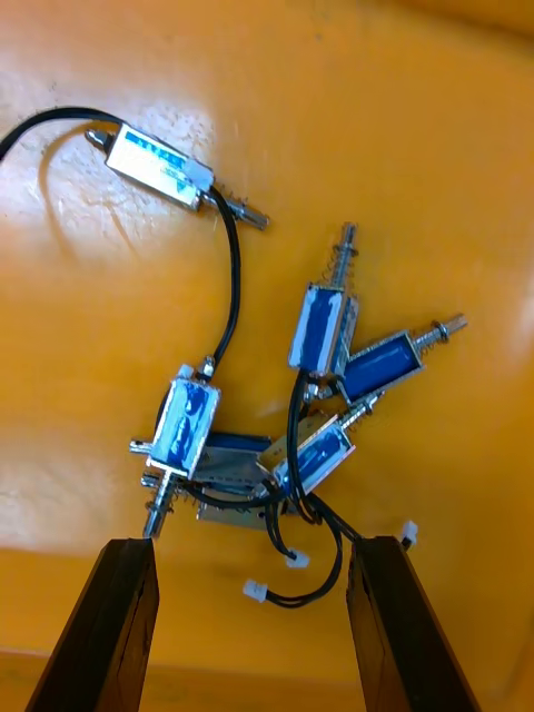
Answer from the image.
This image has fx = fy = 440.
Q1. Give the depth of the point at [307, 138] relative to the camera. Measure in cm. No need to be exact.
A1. 15

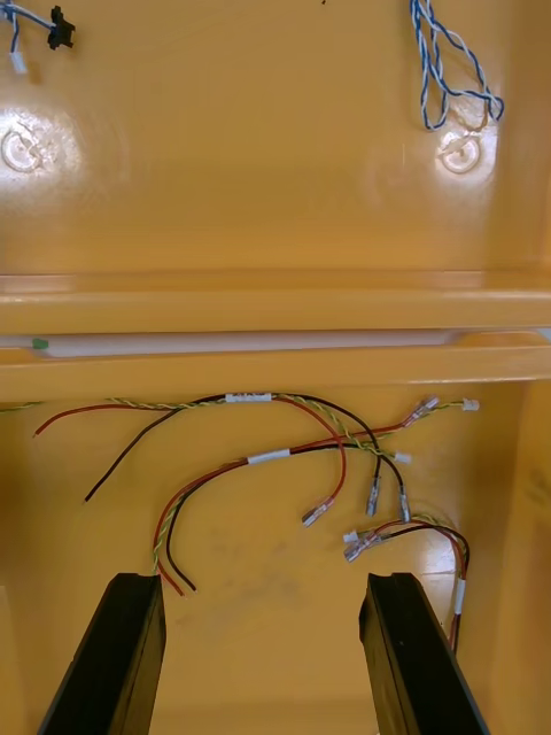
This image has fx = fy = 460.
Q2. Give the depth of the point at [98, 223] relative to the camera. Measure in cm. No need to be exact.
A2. 21

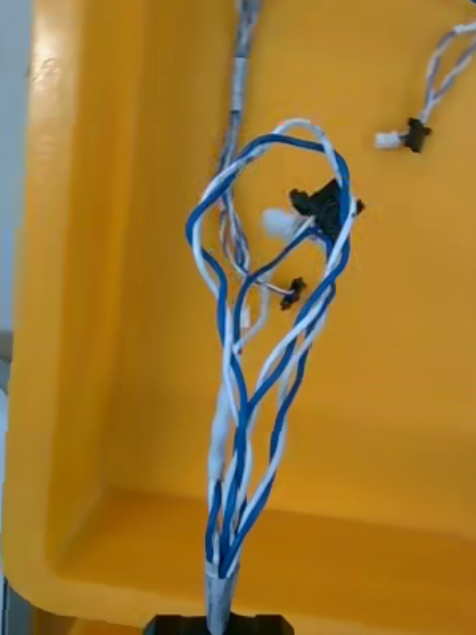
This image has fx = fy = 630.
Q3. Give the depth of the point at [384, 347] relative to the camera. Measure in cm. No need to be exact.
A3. 26

